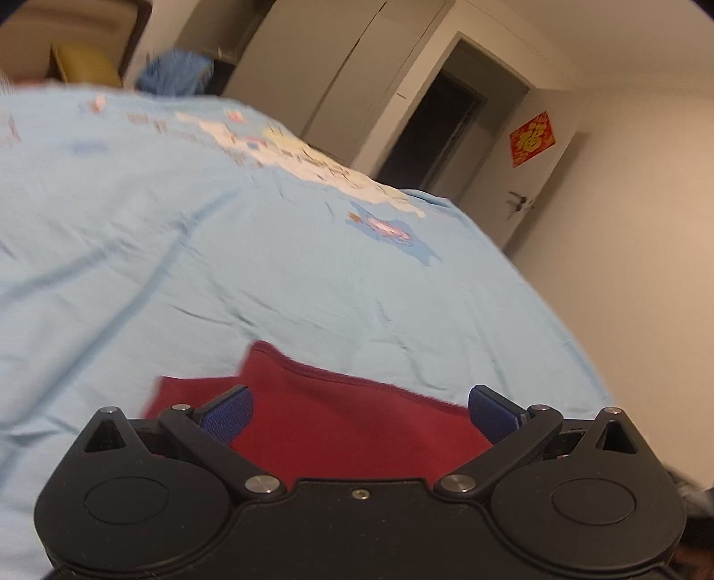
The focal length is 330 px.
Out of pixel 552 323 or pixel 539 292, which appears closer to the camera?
pixel 552 323

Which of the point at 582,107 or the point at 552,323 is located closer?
the point at 552,323

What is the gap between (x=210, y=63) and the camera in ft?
5.862

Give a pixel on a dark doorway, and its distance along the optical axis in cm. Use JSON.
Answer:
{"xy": [429, 134], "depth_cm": 382.1}

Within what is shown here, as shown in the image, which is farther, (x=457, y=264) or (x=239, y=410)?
(x=457, y=264)

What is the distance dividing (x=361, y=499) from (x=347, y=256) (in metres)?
0.464

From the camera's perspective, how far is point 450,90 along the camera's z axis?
11.485 ft

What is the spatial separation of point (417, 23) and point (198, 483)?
10.251 ft

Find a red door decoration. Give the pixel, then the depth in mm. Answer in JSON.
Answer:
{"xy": [531, 138], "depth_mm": 2108}

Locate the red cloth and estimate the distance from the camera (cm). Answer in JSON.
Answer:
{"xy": [357, 424], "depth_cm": 23.5}

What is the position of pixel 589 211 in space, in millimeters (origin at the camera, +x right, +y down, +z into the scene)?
(1577, -661, 1842)

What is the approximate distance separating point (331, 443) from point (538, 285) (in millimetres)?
2320

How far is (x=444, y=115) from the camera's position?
369.6cm

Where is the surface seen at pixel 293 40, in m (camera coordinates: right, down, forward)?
(-0.557, -2.190, 2.046)

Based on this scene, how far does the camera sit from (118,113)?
1.785 feet

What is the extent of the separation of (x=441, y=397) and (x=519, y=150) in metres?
2.589

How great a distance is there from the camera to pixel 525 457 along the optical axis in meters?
0.069

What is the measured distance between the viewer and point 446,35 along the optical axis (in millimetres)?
2046

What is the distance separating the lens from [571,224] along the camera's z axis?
6.497 ft

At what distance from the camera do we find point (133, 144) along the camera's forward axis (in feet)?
1.508
